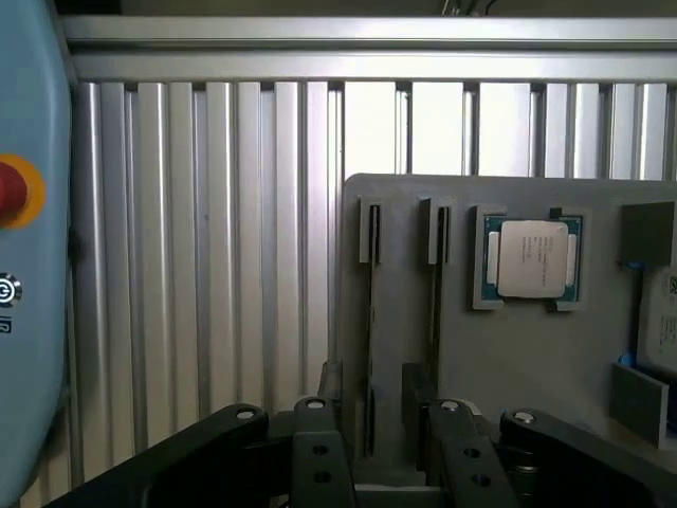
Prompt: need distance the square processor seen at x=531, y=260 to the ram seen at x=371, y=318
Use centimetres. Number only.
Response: 9.3

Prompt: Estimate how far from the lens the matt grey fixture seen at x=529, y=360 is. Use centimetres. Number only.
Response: 24.3

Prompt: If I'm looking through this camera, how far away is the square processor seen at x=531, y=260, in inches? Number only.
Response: 8.9

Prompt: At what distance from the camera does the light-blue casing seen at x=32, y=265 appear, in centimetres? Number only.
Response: 20.7

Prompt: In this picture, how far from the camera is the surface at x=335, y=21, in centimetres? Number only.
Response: 24.0

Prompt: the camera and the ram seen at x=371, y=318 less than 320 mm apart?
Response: Yes

